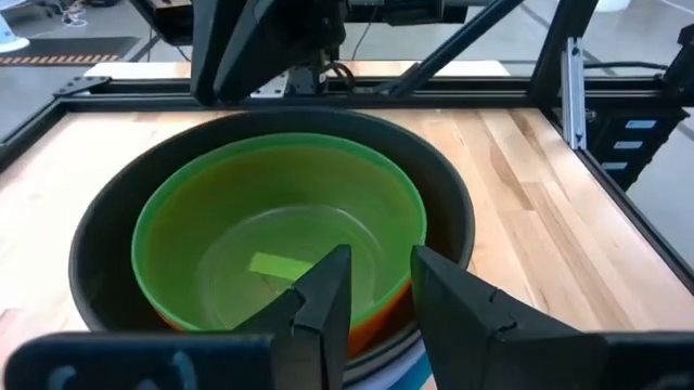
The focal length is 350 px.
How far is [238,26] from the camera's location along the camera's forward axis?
155mm

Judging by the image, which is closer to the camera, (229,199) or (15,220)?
(229,199)

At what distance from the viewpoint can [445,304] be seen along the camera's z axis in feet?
0.253

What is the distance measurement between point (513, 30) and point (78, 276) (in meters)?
3.491

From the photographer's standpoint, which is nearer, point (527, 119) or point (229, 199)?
point (229, 199)

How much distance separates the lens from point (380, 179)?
17.4cm

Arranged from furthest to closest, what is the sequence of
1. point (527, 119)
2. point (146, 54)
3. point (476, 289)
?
point (146, 54) → point (527, 119) → point (476, 289)

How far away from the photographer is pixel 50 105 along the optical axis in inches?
19.88

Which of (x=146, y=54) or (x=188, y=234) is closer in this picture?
(x=188, y=234)

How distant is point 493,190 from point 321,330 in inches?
15.33

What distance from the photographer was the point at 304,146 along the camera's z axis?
0.187m

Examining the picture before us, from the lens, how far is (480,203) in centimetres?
39.2

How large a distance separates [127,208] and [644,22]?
4215 mm

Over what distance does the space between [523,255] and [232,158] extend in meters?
0.288

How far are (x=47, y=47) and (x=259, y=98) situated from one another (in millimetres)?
3497

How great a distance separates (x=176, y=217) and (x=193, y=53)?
7.6 centimetres

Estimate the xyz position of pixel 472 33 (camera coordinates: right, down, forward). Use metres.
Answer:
(0.163, -0.221, 0.466)

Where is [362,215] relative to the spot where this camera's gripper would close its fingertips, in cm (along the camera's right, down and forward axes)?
(-0.4, -1.0, 7.5)

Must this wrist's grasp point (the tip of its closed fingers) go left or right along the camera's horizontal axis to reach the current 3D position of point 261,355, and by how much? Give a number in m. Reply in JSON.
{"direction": "left", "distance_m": 0.019}

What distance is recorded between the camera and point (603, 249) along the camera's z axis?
344 mm

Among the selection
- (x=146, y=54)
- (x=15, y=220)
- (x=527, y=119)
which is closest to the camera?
(x=15, y=220)

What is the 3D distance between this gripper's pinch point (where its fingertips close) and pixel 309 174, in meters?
0.093

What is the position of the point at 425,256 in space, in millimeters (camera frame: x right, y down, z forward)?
(21, 16, 96)

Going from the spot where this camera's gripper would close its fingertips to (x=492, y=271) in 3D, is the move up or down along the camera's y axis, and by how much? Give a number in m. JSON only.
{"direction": "down", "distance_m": 0.049}

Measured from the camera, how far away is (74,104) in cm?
51.9

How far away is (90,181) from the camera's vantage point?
0.411 m

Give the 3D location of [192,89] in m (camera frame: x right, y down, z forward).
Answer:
(-0.069, -0.048, 0.154)
